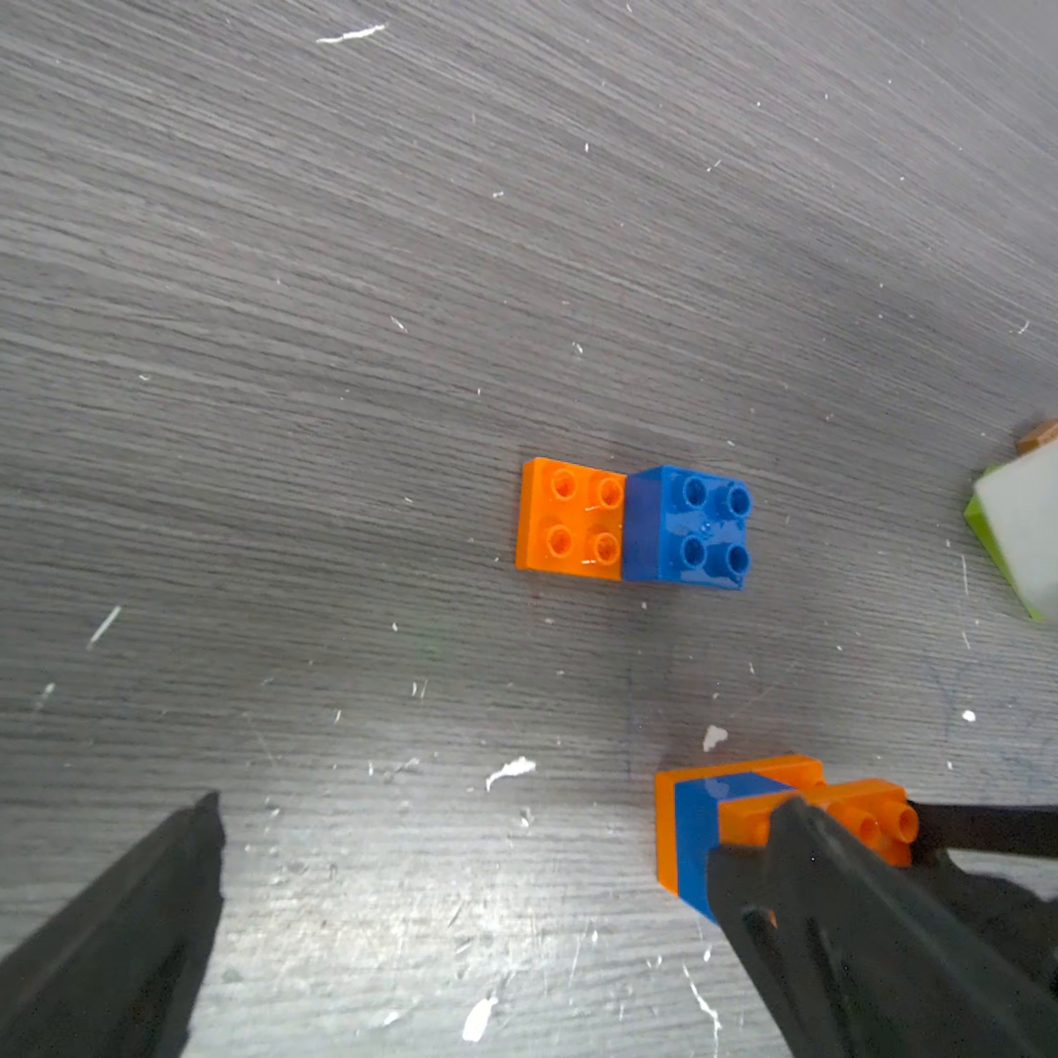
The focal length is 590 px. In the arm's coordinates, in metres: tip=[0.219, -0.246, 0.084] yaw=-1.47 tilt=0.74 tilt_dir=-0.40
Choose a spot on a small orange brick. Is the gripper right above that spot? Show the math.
Small orange brick: pixel (572, 497)
Going straight down, the gripper lands at: (372, 752)
Gap right in the image ≈ 0.058 m
Gap up in the image ≈ 0.067 m
Image right, in the arm's axes = (cos(yaw), sin(yaw)) = (cos(-1.47), sin(-1.47)) = (0.101, -0.995)
Image up, in the arm's axes = (-sin(yaw), cos(yaw)) = (0.995, 0.101)
Move = gap right · image right + gap up · image up = 0.058 · (0.101, -0.995) + 0.067 · (0.995, 0.101) = (0.073, -0.051) m
Goal = tip + move = (0.219, -0.246) + (0.073, -0.051) = (0.292, -0.297) m
Length of the move = √(0.073² + (-0.051)²) = 0.089 m
Lined up (within 0.02 m)? 0.089 ≥ 0.02, so no
